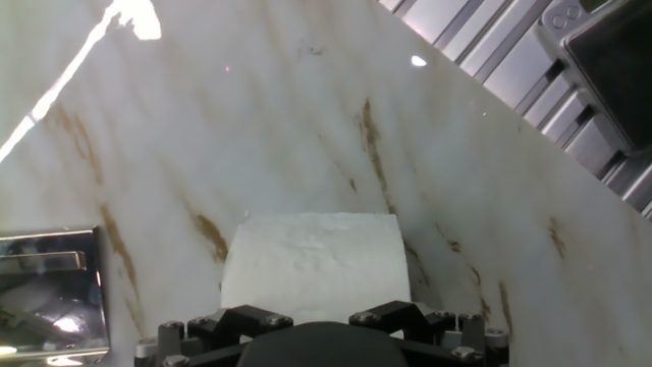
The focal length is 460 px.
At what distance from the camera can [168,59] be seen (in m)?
0.35

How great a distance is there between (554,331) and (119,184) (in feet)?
1.14

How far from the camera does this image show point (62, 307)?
35.1cm

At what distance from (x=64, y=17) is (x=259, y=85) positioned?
0.16m

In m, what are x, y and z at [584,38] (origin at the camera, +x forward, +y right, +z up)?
(0.332, 0.183, 0.101)

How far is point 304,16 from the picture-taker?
13.83 inches

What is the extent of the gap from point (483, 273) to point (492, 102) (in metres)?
0.13

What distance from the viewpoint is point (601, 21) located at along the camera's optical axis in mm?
332

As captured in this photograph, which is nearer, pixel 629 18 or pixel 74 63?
pixel 629 18

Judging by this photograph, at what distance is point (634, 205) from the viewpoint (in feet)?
1.14

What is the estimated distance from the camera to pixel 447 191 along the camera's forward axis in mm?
349

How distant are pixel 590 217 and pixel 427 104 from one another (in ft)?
0.49

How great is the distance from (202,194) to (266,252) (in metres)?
0.11

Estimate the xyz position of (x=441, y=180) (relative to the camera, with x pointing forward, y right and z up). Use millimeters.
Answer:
(349, 85, -1)

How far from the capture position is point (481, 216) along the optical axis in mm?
348

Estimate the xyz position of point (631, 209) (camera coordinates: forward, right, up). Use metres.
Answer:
(0.346, 0.226, -0.023)

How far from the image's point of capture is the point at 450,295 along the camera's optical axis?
1.145 feet

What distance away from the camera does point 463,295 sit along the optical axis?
0.35 m

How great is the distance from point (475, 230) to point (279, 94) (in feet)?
0.59
